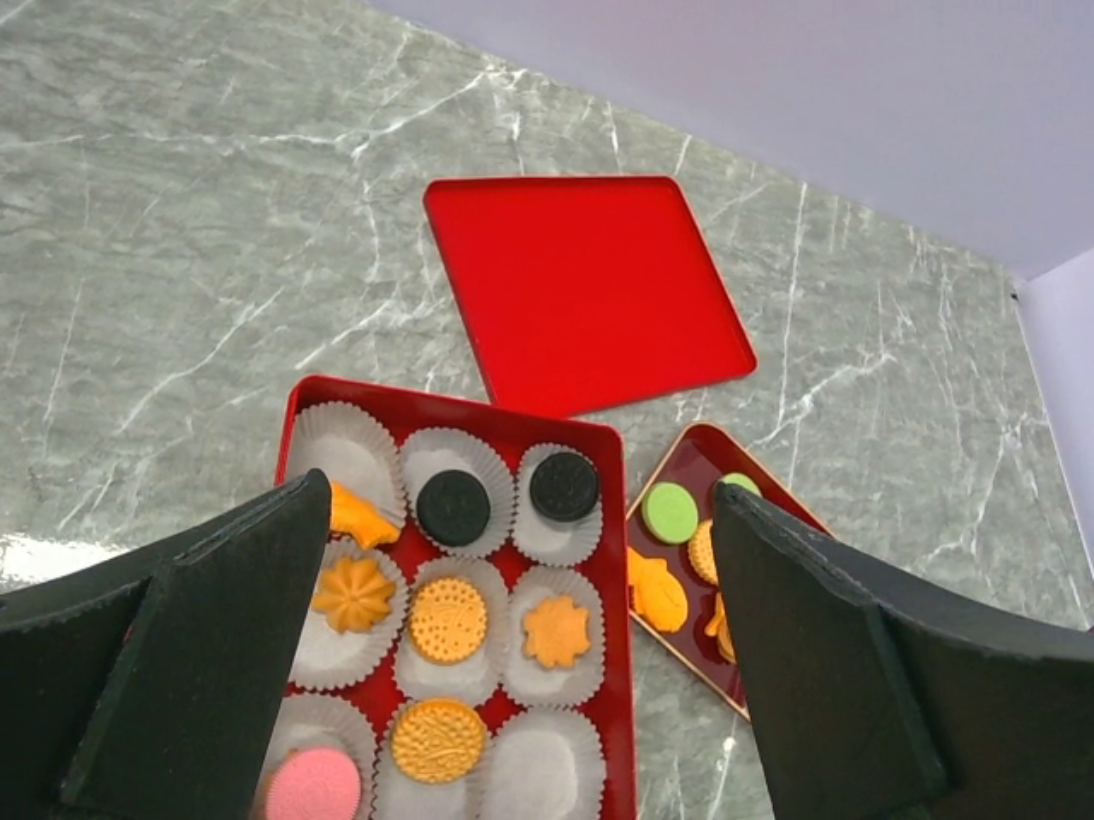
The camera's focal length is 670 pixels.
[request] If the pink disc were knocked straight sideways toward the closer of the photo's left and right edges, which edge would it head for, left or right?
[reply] left
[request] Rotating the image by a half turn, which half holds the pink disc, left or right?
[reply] right
